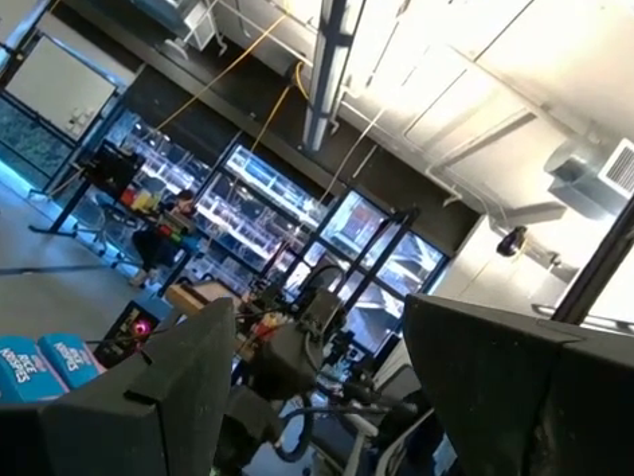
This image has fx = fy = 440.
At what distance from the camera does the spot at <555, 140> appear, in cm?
Roughly 370.4 cm
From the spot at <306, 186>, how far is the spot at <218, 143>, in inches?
Roughly 44.7 in
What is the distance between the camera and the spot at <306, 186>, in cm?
Roughly 509.9 cm
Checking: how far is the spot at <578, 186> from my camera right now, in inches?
Roughly 133.6 in
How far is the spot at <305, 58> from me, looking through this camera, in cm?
Roughly 473.7 cm
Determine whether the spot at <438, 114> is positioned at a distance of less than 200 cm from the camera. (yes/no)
No
